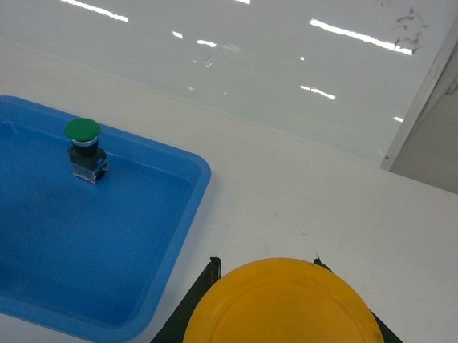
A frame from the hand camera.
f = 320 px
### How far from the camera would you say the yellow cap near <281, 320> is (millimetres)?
Its depth is about 65 mm.

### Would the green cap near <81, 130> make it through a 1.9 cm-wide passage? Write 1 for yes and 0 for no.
0

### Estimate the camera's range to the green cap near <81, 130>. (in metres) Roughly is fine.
Its depth is about 0.36 m.

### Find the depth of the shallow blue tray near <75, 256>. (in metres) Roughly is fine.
Around 0.34 m.

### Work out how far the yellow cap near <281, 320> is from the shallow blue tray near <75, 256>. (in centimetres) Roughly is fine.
About 33 cm.

